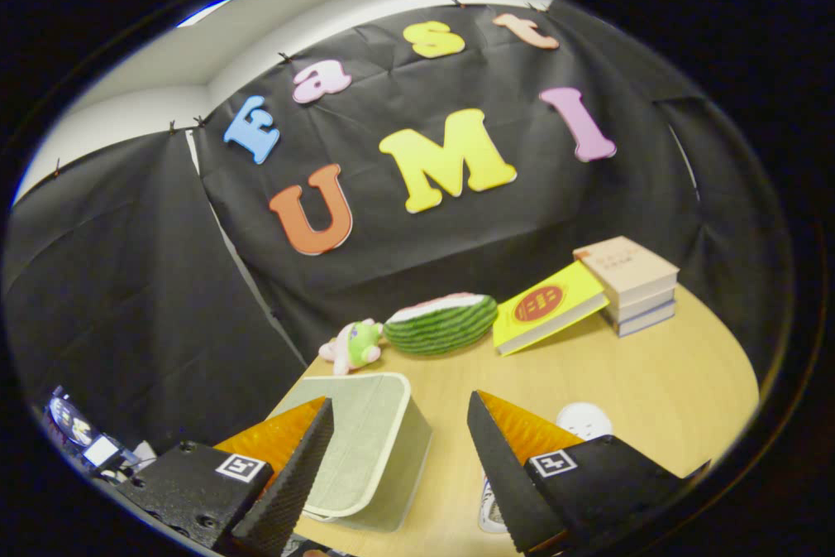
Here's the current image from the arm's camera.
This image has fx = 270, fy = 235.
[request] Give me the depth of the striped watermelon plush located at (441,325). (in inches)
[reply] 23.0 inches
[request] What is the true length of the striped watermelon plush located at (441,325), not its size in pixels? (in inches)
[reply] 11.1 inches
